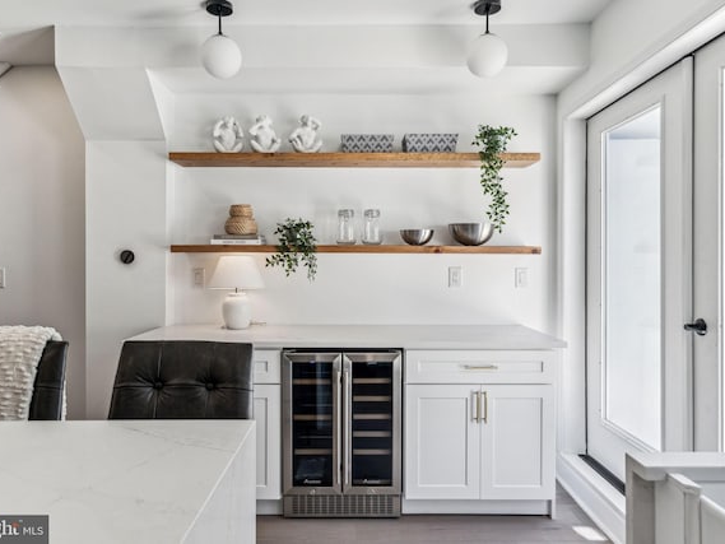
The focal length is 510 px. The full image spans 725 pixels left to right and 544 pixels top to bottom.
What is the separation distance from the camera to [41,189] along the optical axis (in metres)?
3.11

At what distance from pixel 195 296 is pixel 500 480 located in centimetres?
199

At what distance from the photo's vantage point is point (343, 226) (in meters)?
2.98

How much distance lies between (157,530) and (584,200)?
278 centimetres

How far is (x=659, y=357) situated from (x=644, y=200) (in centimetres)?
71

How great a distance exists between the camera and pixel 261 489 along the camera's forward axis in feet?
8.18

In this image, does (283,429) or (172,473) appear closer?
(172,473)

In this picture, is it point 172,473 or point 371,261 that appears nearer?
point 172,473

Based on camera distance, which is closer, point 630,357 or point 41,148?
point 630,357

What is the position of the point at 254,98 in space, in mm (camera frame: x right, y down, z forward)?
(-644, -1031, 3058)

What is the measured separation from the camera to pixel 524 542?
2295mm

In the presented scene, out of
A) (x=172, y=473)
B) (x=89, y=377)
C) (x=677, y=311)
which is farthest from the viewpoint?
(x=89, y=377)

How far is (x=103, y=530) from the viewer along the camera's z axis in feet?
2.59

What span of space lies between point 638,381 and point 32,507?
94.8 inches

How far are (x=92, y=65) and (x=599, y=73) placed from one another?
252cm

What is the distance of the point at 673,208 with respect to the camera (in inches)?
81.4

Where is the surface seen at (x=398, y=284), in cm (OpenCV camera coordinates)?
(21, 8, 307)

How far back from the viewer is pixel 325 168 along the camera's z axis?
3.06 meters

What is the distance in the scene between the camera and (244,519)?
1.22 m

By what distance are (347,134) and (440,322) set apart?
1249 mm

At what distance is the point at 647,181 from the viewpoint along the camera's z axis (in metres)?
2.32

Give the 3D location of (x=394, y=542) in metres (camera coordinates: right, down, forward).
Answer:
(0.14, 1.21, 2.30)

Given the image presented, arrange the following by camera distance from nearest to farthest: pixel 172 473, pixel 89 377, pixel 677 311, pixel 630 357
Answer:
pixel 172 473, pixel 677 311, pixel 630 357, pixel 89 377
